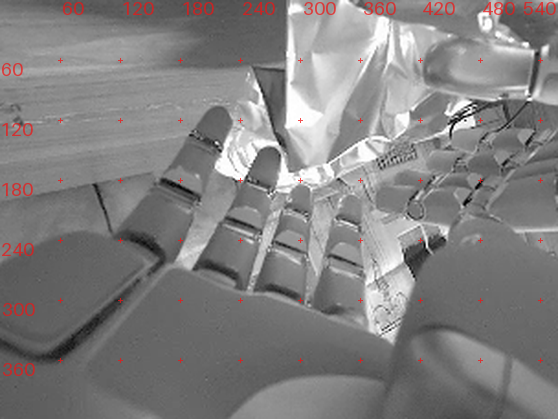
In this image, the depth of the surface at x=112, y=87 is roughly 26 centimeters.
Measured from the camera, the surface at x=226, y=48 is 25 centimeters away.
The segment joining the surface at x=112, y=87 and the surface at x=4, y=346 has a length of 23 centimeters.
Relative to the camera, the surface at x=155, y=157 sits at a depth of 49 centimeters.
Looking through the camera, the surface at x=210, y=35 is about 23 centimeters away.
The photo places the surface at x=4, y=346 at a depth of 5 centimeters.
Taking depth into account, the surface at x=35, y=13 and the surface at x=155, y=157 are 32 centimeters apart.
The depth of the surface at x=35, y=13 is 17 centimeters.
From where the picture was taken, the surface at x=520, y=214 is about 17 centimeters away.
